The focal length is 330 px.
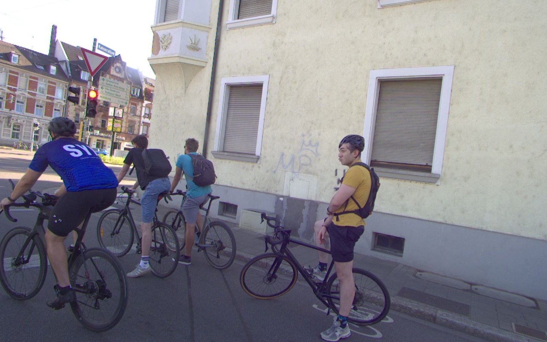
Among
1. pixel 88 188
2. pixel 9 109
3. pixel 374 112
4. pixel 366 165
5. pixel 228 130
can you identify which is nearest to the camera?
pixel 88 188

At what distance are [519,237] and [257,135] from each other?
5.63 metres

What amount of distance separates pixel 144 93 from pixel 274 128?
6633cm

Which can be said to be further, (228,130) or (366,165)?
(228,130)

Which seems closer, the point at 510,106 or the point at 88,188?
the point at 88,188

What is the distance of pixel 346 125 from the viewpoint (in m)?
7.01

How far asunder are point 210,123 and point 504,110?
6593mm

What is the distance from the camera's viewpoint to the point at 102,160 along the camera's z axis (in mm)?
2973

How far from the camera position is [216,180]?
5.09 metres

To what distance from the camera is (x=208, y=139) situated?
9.04 metres

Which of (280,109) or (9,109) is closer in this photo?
(280,109)

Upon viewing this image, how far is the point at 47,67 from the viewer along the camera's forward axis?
53.2 m

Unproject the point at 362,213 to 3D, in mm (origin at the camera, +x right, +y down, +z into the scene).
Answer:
(876, 399, 3261)

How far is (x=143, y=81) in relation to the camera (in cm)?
6829

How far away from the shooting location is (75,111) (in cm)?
5646

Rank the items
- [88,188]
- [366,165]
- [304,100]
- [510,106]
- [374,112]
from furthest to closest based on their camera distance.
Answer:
[304,100] > [374,112] > [510,106] > [366,165] > [88,188]

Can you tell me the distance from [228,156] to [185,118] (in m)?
2.08

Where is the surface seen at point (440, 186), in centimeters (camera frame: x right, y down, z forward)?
(303, 28, 600)

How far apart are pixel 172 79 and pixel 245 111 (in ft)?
8.83

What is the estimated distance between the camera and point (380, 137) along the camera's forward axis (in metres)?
6.79

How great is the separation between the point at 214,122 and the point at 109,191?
248 inches

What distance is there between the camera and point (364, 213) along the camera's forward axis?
3.24m

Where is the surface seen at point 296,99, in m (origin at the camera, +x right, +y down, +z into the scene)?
(0.53, -1.59, 7.68)
